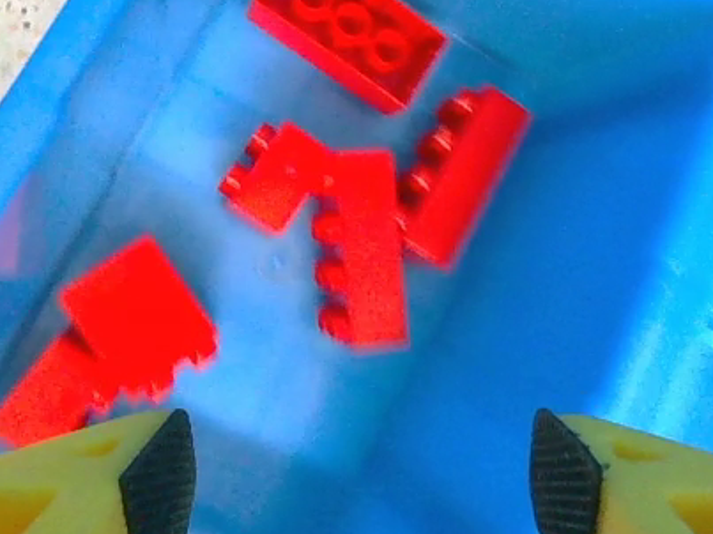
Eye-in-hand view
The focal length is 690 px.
To make the small red lego at (360, 271) bump the bright red studded plastic brick at (135, 312) by a sideways shove, should the shove go rightward or leftward, as the camera sees it?
[1] leftward
[2] rightward
1

If this photo is mirrored horizontally, which side of the bright red studded plastic brick at (135, 312) will the small red lego at (360, 271) be on, left or right?
[1] right
[2] left
2

For the quickest grab of the blue tray at (690, 267), should the gripper parked at the left or right edge of the picture be used?
[1] left
[2] right
2

